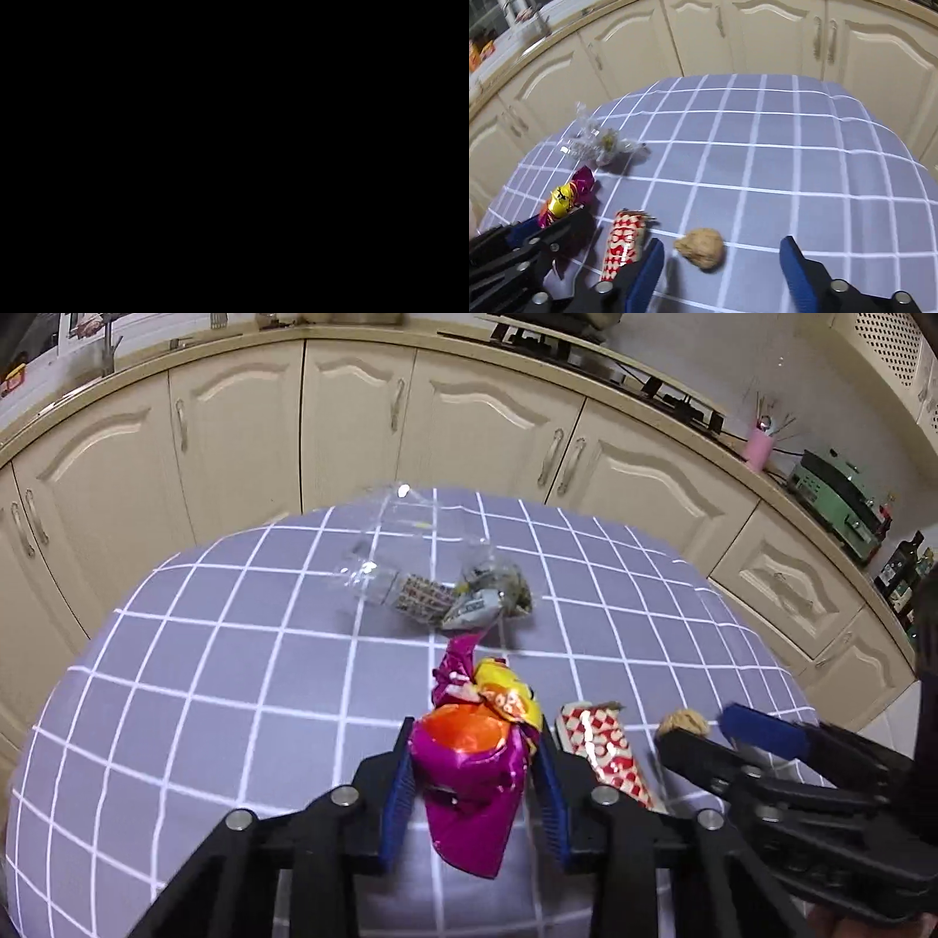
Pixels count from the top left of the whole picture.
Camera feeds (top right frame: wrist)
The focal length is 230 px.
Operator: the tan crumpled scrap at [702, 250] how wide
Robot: 0.022 metres
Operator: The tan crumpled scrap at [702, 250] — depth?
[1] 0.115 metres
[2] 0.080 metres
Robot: 1
